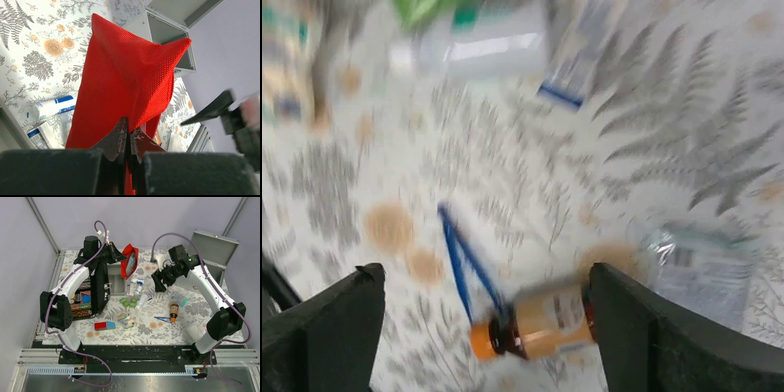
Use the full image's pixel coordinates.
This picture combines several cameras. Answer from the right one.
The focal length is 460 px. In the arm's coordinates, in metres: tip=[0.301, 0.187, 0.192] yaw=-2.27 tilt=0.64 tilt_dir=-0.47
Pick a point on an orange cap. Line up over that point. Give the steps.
Orange cap: at (485, 341)
Spot straight below the gripper: (533, 176)
Error right in the image ≈ -0.031 m
Error up in the image ≈ -0.116 m
Image right, in the arm's axes = (cos(yaw), sin(yaw)) = (cos(-2.27), sin(-2.27)) = (-0.644, -0.765)
Image up, in the arm's axes = (-sin(yaw), cos(yaw)) = (0.765, -0.644)
Move = error right × image right + error up × image up = -0.031 × (-0.644, -0.765) + (-0.116) × (0.765, -0.644) = (-0.069, 0.098) m
Goal = tip + move = (0.301, 0.187) + (-0.069, 0.098) = (0.232, 0.285) m
Length of the move = √((-0.069)² + 0.098²) = 0.120 m
Lined up before moving (within 0.02 m)? 0.120 ≥ 0.02, so no
